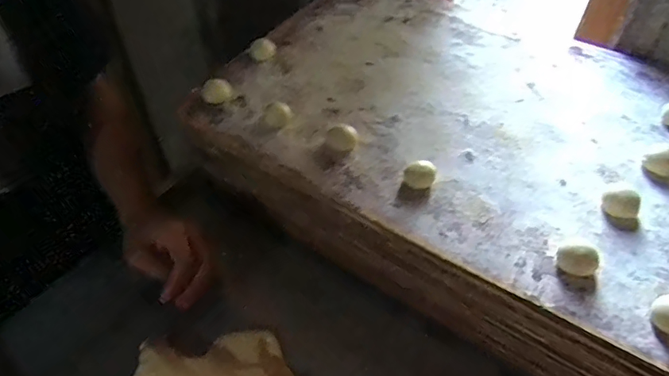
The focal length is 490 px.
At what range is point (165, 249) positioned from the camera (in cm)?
51.5

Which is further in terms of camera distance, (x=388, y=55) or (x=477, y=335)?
(x=388, y=55)

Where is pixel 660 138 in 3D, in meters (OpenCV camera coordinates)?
(0.372, -0.057, 0.560)

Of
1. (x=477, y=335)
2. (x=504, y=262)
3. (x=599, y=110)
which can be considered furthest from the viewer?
(x=599, y=110)

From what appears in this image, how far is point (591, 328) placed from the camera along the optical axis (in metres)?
0.410

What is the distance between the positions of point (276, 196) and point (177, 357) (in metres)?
0.203

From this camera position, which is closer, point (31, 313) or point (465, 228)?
point (465, 228)

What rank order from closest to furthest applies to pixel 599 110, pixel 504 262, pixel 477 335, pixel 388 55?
pixel 504 262, pixel 477 335, pixel 599 110, pixel 388 55

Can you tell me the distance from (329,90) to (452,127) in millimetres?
167

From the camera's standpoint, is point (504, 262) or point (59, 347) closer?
point (504, 262)

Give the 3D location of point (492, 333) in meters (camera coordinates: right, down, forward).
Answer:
(0.160, 0.148, 0.499)

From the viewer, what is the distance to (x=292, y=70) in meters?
0.663

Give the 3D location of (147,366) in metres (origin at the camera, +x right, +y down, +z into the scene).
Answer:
(-0.187, 0.179, 0.490)

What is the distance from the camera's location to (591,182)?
517 mm

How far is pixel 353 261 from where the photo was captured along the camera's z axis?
0.569 m

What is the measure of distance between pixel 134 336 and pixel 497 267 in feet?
1.340

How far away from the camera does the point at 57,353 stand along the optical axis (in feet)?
1.743

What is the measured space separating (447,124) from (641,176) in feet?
0.692

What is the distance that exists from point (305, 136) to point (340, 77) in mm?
127

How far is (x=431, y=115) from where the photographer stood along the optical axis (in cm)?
59.6

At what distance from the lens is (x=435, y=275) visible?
19.35 inches

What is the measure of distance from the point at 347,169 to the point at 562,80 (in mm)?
318

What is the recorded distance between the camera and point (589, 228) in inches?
18.64
